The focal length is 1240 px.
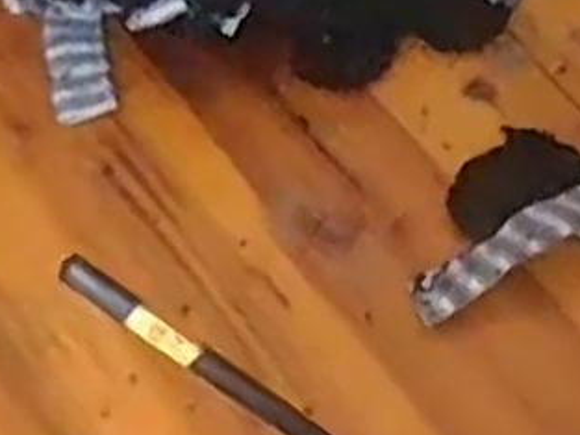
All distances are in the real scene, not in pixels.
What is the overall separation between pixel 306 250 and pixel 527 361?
12.7 centimetres

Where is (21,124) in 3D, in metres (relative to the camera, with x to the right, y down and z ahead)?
(-0.147, -0.051, 0.701)

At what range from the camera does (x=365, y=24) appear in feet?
2.318

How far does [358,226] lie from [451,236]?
1.90 inches

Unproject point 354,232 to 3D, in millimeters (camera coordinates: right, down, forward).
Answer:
(34, 8, 642)

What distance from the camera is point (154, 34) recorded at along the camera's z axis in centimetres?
72.6

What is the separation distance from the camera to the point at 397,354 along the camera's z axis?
1.984 feet

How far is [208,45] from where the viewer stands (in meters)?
0.723

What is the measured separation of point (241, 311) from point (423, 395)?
0.335 ft

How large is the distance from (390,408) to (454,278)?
7.3cm

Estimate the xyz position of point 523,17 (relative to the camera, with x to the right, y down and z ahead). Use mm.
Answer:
(136, -117, 716)

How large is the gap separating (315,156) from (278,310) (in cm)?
9.5

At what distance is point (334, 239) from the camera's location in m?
0.642

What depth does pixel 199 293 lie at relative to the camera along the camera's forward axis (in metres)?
0.638

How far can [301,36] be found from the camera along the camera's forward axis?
2.331ft

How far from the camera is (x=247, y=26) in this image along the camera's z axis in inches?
28.15

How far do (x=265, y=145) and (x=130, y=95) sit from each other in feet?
0.279

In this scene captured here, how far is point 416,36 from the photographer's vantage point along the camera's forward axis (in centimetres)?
70.7
